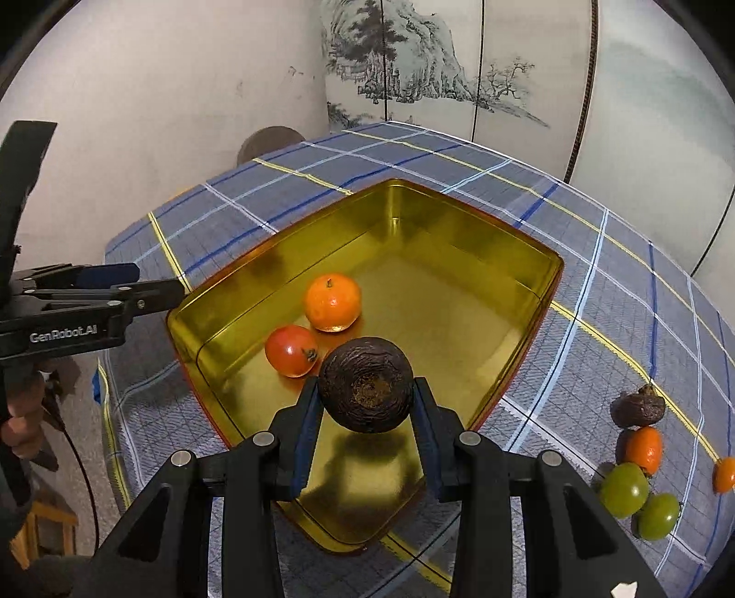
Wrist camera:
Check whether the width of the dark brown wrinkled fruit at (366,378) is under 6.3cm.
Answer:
yes
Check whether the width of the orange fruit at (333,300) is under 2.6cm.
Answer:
no
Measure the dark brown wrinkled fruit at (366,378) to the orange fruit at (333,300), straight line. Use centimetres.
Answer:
8.2cm
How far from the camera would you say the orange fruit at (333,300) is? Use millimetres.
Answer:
178mm
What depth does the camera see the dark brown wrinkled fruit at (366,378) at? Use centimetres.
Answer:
10.5cm
